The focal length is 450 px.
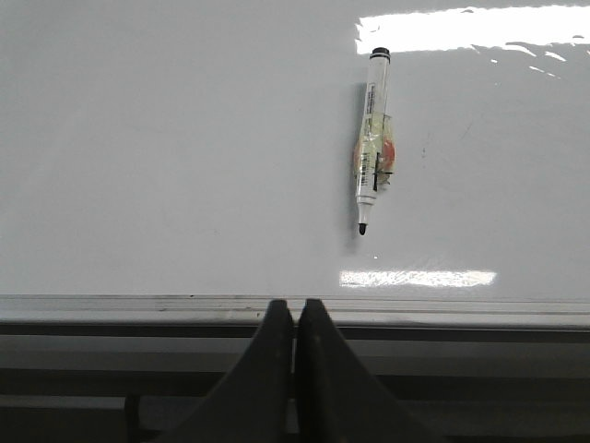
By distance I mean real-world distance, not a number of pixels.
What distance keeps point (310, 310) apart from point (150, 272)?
244 mm

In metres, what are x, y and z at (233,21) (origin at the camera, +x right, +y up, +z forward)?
(-0.051, 0.149, 0.376)

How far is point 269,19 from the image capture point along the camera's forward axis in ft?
1.231

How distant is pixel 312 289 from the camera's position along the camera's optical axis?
1.057ft

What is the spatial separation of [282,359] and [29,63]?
38.2 cm

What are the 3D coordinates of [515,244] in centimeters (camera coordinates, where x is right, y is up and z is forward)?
(15.6, -2.9, 32.6)

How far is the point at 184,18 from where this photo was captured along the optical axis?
1.238 ft

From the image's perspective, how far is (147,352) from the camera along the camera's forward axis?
33.6 cm

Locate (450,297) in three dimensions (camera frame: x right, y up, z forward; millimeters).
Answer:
(108, -66, 319)

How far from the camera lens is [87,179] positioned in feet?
1.123

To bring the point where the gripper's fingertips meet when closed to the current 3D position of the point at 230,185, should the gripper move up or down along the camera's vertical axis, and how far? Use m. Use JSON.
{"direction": "up", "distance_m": 0.046}

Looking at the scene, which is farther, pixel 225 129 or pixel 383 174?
pixel 225 129

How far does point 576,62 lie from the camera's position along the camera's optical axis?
356 mm

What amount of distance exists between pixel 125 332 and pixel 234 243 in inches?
3.84

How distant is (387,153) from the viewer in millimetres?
327

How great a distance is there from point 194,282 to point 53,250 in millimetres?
104

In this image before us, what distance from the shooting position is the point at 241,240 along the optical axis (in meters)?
0.330

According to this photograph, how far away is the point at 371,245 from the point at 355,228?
1.7 cm

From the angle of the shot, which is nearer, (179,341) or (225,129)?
(179,341)

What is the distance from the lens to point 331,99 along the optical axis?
355 millimetres

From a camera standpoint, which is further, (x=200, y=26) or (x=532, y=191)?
(x=200, y=26)

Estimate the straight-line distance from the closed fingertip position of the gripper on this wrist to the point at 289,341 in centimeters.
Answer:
2.6

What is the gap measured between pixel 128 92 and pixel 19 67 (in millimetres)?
92

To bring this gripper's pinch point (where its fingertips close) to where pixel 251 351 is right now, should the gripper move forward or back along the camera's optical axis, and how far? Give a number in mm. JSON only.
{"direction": "back", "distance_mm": 31}

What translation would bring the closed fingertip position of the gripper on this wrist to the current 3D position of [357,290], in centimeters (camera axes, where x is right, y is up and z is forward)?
(4.4, -2.9, 20.5)
